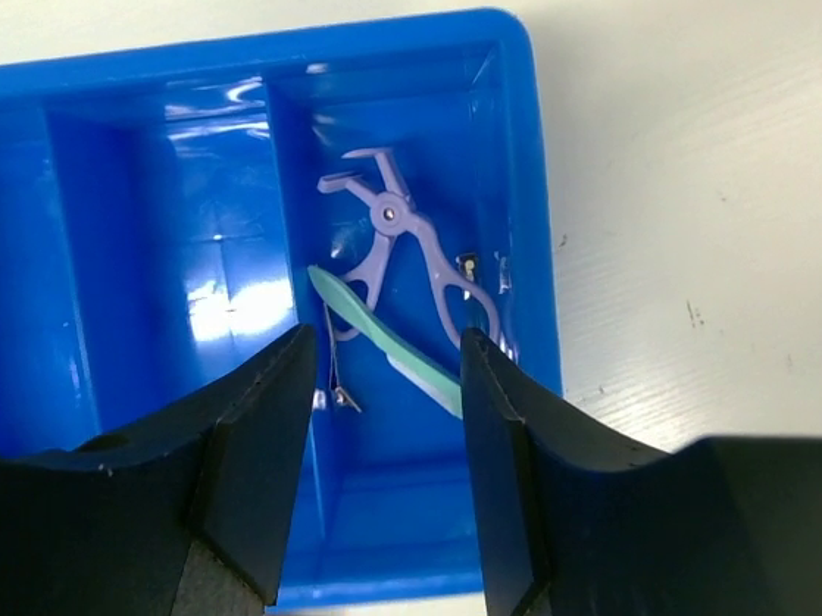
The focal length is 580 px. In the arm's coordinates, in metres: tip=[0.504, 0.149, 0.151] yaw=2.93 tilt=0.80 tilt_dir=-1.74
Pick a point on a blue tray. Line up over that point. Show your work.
Blue tray: at (128, 219)
Going straight down, the gripper lands at: (407, 288)
Gap right in the picture: about -0.125 m
Gap up in the picture: about 0.031 m
Picture right, in the arm's axes = (cos(yaw), sin(yaw)) = (cos(2.93), sin(2.93)) = (-0.978, 0.210)
Picture up, in the arm's axes = (-sin(yaw), cos(yaw)) = (-0.210, -0.978)
Move = gap right * picture right + gap up * picture up = -0.125 * (-0.978, 0.210) + 0.031 * (-0.210, -0.978) = (0.116, -0.057) m
Target = tip + move = (0.504, 0.149) + (0.116, -0.057) = (0.620, 0.092) m
Distance to move = sqrt(0.116^2 + (-0.057)^2) = 0.129 m
Lined up to begin with (within 0.02 m)? 0.129 >= 0.02, so no
